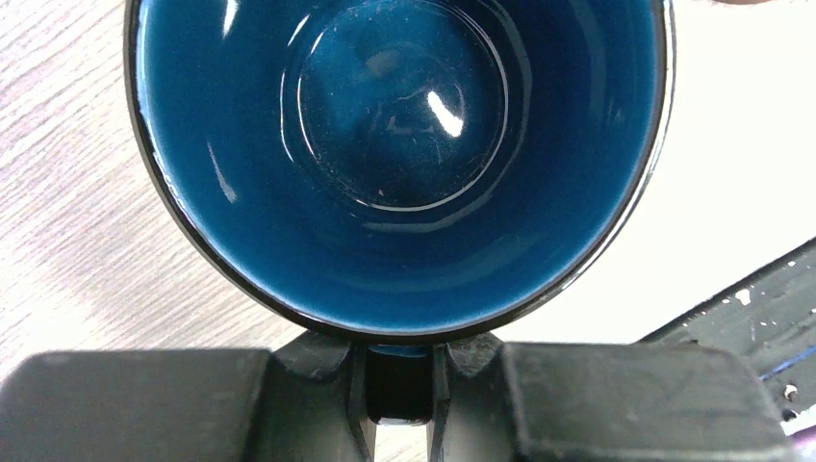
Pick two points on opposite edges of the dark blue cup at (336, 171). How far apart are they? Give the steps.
Real size ≈ 10.5 cm
Endpoints: (150, 171), (650, 171)
Size in pixels = 650 − 150 = 500 px
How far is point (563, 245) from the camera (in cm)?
9.3
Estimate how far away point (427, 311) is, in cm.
9.5
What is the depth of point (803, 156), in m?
0.202
